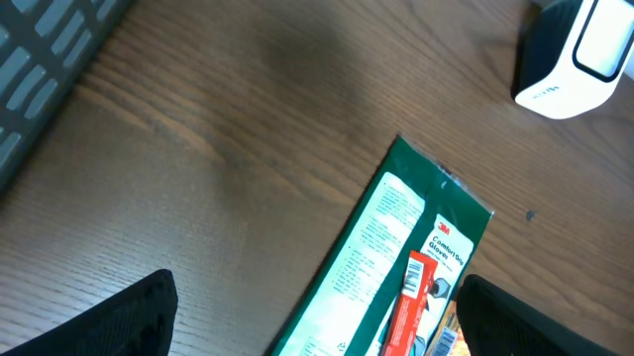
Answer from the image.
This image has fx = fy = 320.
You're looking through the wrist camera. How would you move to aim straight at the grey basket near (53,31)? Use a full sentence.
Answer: The end effector points straight at the grey basket near (53,31) after shifting 13.2 centimeters to the left and 6.9 centimeters up.
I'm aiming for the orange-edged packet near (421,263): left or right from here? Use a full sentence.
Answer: To line up with the orange-edged packet near (421,263), the gripper must shift right.
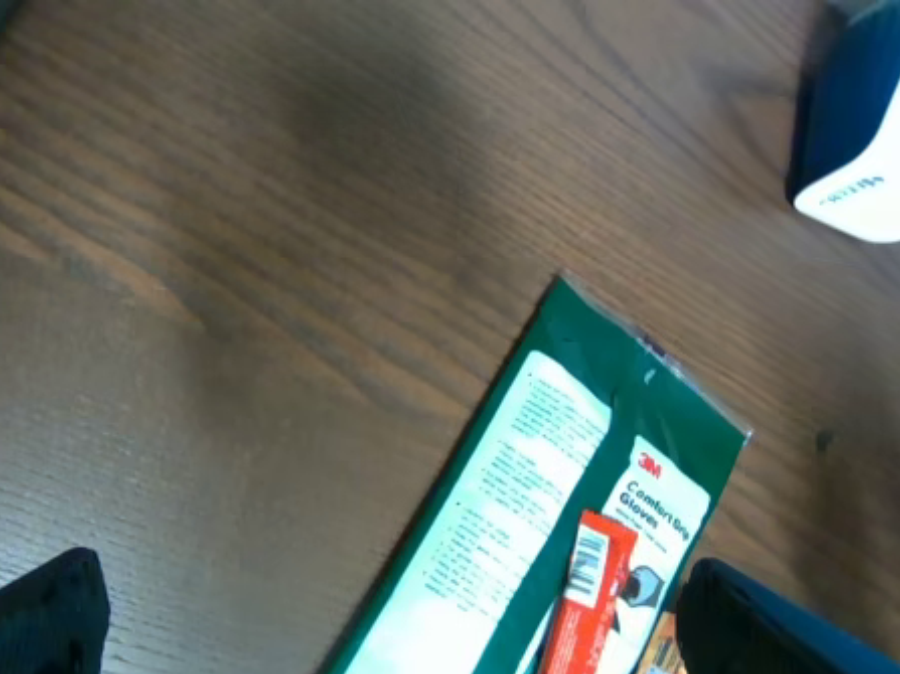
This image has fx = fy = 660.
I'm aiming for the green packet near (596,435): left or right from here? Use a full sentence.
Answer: To line up with the green packet near (596,435), the gripper must shift right.
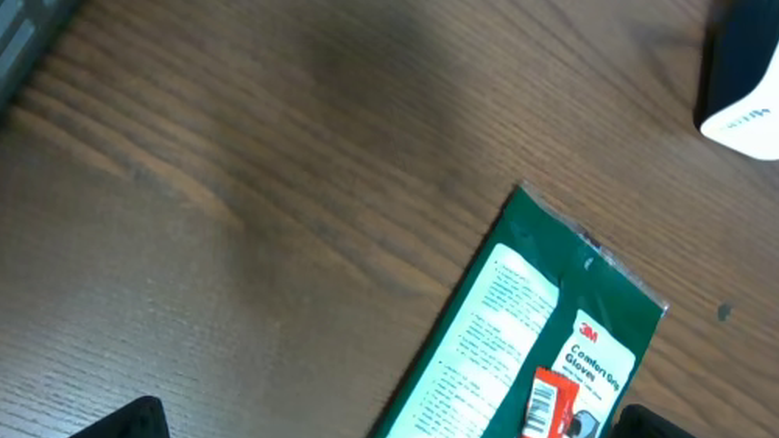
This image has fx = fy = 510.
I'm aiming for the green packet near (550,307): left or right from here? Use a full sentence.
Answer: To line up with the green packet near (550,307), the gripper must shift right.
